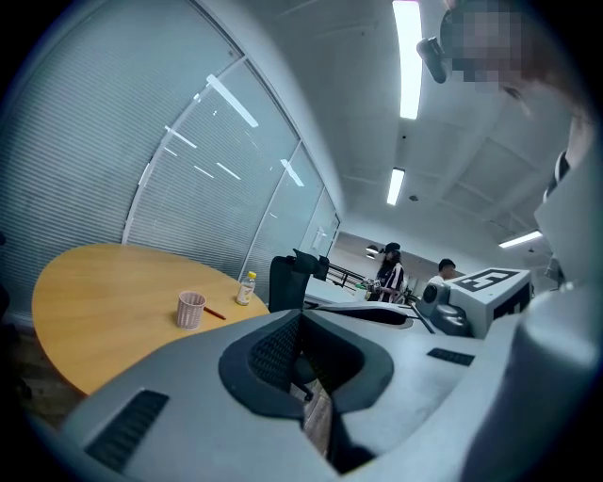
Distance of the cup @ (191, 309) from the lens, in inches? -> The distance between the lens and the cup @ (191, 309) is 13.1 inches.
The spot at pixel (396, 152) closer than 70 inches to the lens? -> No
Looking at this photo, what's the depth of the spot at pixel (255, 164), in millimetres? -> The z-distance from the camera to the spot at pixel (255, 164) is 1185 millimetres.
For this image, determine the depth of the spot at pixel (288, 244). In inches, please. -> Measured from the camera, the spot at pixel (288, 244) is 82.7 inches away.
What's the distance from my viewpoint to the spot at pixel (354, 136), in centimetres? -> Seen from the camera, the spot at pixel (354, 136) lies at a depth of 224.3 centimetres.
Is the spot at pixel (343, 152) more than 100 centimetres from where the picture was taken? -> Yes
